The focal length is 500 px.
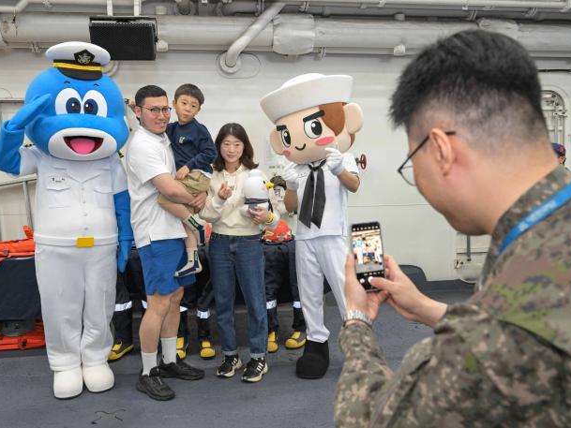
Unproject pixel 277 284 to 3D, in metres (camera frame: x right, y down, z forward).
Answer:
(-0.07, 0.55, 3.91)

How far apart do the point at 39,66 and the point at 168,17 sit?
4.42 ft

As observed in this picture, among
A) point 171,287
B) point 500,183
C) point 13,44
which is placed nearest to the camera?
point 500,183

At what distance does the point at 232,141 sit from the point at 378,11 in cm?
259

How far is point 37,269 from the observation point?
2854mm

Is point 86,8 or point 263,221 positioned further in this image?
point 86,8

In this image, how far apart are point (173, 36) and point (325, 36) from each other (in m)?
1.37

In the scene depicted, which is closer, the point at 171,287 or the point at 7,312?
the point at 171,287

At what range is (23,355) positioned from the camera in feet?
12.0

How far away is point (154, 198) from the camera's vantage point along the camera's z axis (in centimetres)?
286

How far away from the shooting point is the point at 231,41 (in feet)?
14.8

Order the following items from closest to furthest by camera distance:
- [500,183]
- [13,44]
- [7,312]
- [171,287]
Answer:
1. [500,183]
2. [171,287]
3. [7,312]
4. [13,44]

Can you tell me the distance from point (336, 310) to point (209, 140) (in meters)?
2.34

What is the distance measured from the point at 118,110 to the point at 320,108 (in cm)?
120

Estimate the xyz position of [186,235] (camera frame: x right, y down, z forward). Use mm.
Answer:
(-587, 127, 2927)

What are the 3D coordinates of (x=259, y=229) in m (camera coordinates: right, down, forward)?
(-0.17, 0.10, 3.18)

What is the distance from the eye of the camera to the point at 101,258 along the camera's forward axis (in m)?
2.91

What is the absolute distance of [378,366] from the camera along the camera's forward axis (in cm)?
99

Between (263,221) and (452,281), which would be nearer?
(263,221)

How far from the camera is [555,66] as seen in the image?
218 inches

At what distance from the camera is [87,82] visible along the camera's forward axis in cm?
283

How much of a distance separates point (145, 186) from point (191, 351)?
1451mm

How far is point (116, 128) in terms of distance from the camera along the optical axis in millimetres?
2867
